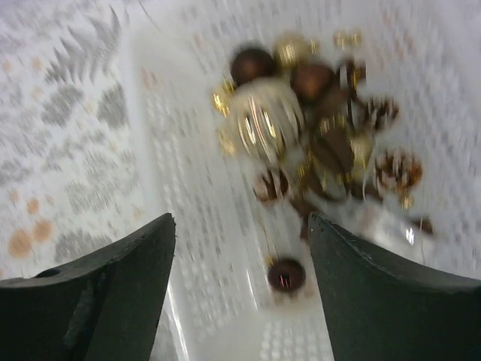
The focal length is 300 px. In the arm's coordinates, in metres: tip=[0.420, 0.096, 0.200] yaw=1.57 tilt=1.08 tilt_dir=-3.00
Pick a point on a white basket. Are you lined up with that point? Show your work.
White basket: at (226, 315)
Spot straight below the gripper: (284, 232)
Offset right in the image ≈ -0.066 m
Offset up in the image ≈ -0.089 m
Image right, in the arm's axes = (cos(yaw), sin(yaw)) = (cos(1.57), sin(1.57)) = (0.001, 1.000)
Image up, in the arm's axes = (-sin(yaw), cos(yaw)) = (-1.000, 0.001)
Move = offset right × image right + offset up × image up = -0.066 × (0.001, 1.000) + (-0.089) × (-1.000, 0.001) = (0.089, -0.066) m
Goal = tip + move = (0.420, 0.096) + (0.089, -0.066) = (0.509, 0.030) m
Length of the move = √(0.089² + (-0.066)²) = 0.111 m
Lined up (within 0.02 m)? 0.111 ≥ 0.02, so no
